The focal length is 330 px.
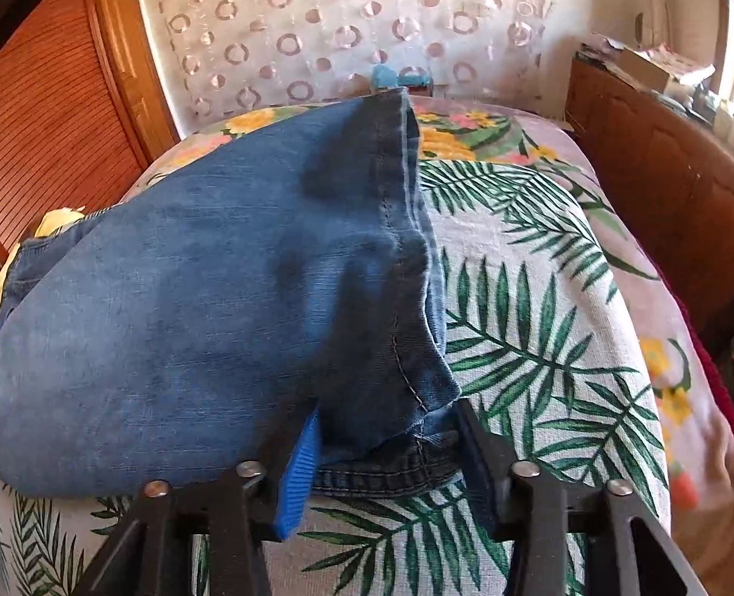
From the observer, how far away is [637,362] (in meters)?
0.120

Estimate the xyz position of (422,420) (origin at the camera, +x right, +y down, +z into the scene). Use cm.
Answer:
(1.9, 4.2, 10.7)

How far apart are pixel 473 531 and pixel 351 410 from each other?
0.062m

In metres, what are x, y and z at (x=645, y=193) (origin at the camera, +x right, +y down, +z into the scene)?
(1.047, -0.431, 0.875)

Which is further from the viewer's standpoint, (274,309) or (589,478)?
(274,309)

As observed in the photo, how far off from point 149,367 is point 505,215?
21.8cm

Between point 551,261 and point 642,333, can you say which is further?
point 642,333

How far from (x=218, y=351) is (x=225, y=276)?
4.0 centimetres

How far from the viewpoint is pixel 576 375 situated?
121 millimetres

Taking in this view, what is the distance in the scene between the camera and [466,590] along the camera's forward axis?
0.073 metres

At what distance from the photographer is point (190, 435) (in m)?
0.111

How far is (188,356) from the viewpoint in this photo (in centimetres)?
12.9

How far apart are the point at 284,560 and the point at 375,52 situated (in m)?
1.897

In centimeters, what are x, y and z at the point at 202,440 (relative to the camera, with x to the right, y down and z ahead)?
(-6.6, 5.4, 11.0)

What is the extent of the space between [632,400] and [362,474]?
12.3cm

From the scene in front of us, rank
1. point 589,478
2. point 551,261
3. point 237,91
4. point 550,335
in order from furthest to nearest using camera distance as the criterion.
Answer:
1. point 237,91
2. point 551,261
3. point 550,335
4. point 589,478

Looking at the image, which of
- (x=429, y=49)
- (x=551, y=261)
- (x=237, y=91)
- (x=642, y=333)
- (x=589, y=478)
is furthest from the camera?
(x=237, y=91)

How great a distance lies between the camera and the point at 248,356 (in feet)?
0.418

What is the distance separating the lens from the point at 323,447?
0.109 m

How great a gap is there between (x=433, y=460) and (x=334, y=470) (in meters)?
0.036

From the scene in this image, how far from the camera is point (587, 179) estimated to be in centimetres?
67.0

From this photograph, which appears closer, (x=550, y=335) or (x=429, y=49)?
(x=550, y=335)

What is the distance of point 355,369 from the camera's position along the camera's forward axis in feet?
0.389
